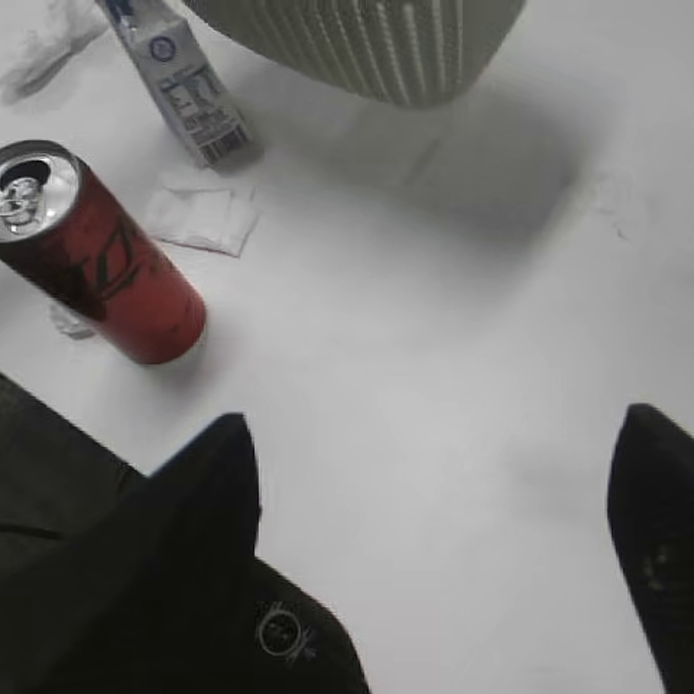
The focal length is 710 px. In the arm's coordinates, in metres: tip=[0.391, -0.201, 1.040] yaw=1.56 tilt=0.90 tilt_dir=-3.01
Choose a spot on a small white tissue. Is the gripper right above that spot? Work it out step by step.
Small white tissue: pixel (206, 213)
Where the gripper would land: (521, 600)
Gap right in the image ≈ -0.186 m
Gap up in the image ≈ 0.238 m
Image right, in the arm's axes = (cos(yaw), sin(yaw)) = (cos(1.56), sin(1.56)) = (0.011, 1.000)
Image up, in the arm's axes = (-sin(yaw), cos(yaw)) = (-1.000, 0.011)
Move = gap right × image right + gap up × image up = -0.186 × (0.011, 1.000) + 0.238 × (-1.000, 0.011) = (-0.240, -0.183) m
New position = tip + move = (0.391, -0.201) + (-0.240, -0.183) = (0.151, -0.384) m
Distance to move = √((-0.240)² + (-0.183)²) = 0.302 m
Lined up (within 0.02 m)? 0.302 ≥ 0.02, so no
